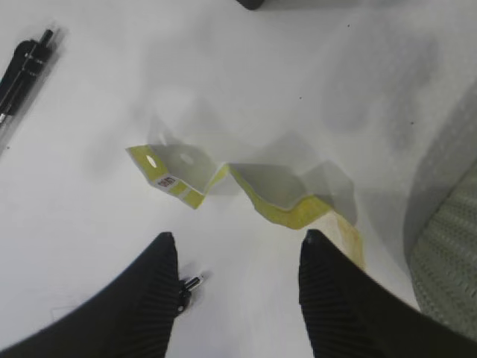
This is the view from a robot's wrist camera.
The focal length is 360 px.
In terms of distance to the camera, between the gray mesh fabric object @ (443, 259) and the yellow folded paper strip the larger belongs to the yellow folded paper strip.
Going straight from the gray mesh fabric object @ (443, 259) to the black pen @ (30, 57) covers 0.228m.
